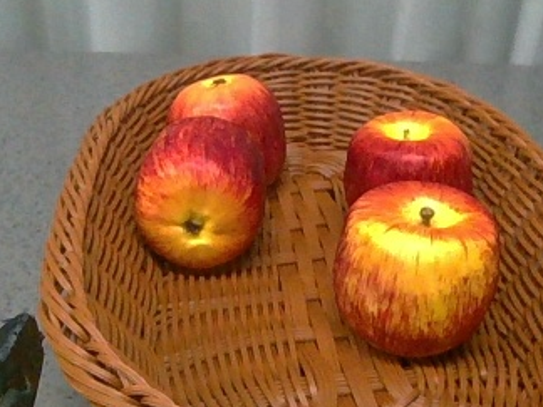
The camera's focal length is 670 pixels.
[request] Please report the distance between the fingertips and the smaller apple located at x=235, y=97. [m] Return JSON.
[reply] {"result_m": 0.282}
